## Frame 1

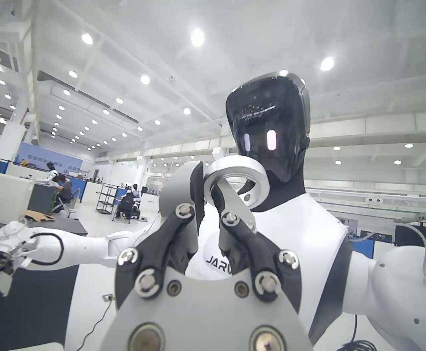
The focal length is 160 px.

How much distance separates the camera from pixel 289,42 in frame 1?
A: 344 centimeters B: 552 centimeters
A
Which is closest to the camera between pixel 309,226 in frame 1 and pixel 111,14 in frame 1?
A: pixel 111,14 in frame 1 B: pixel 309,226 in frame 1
B
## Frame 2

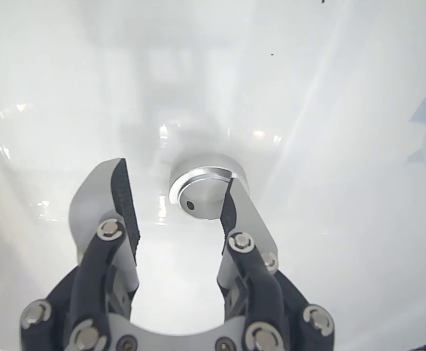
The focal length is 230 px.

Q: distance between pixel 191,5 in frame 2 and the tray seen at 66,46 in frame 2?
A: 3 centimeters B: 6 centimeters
B
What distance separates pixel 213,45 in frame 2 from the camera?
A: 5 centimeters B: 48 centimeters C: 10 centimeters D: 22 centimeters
C
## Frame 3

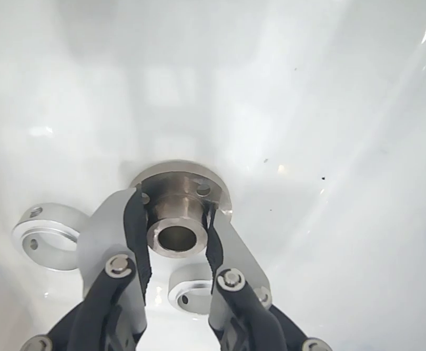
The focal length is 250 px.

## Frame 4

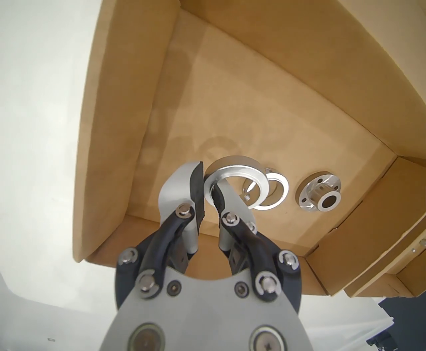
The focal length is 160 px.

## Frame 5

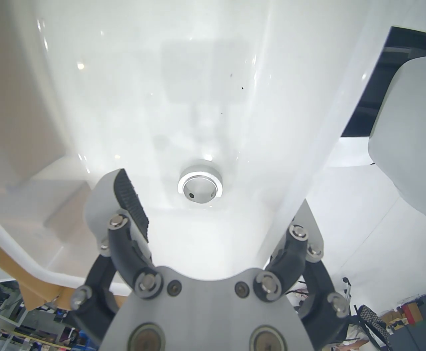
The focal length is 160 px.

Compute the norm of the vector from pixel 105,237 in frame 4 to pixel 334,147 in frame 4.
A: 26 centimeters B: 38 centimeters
A
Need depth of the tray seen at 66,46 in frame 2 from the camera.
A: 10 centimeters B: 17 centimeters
A
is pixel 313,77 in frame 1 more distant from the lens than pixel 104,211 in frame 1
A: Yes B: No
B
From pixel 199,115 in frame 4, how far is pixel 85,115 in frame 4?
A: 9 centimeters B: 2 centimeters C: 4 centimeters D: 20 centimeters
A
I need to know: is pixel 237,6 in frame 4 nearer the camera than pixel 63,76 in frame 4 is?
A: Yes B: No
A
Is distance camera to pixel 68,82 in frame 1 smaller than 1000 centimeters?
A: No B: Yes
B
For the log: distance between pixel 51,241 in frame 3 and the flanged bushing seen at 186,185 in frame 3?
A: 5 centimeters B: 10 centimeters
B
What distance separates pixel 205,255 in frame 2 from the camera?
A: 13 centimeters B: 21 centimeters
B
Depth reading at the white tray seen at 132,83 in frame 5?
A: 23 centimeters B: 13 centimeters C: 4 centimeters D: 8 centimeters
B
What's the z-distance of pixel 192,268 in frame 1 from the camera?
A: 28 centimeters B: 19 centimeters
A
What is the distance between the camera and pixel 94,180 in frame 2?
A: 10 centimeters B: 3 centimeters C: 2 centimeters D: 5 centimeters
A
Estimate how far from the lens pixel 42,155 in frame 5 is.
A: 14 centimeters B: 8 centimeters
A
